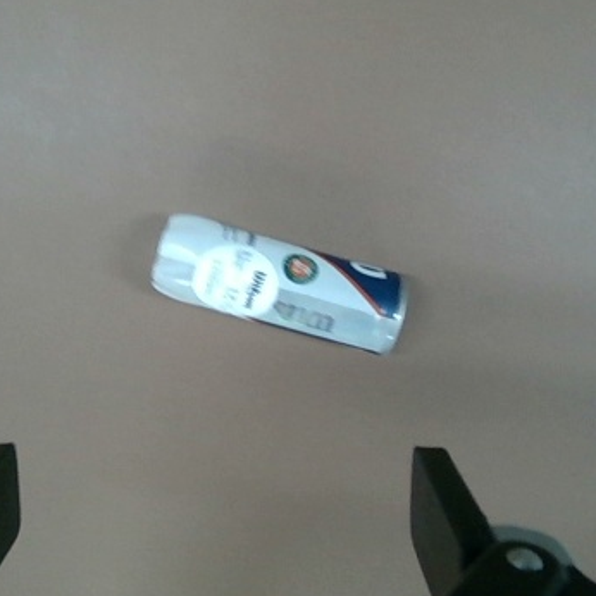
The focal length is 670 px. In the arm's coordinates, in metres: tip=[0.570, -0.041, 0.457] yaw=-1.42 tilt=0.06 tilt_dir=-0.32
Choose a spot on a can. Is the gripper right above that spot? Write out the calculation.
Can: pixel (229, 269)
Spot straight below the gripper: (233, 292)
Gap right in the picture ~ -0.002 m
Gap up in the picture ~ 0.020 m
Picture right, in the arm's axes = (cos(yaw), sin(yaw)) = (cos(-1.42), sin(-1.42)) = (0.150, -0.989)
Picture up, in the arm's axes = (-sin(yaw), cos(yaw)) = (0.989, 0.150)
Move = gap right * picture right + gap up * picture up = -0.002 * (0.150, -0.989) + 0.020 * (0.989, 0.150) = (0.019, 0.005) m
Target = tip + move = (0.570, -0.041) + (0.019, 0.005) = (0.589, -0.036) m
Length of the move = sqrt(0.019**2 + 0.005**2) = 0.01965 m
Lined up (within 0.02 m)? 0.01965 < 0.02, so yes
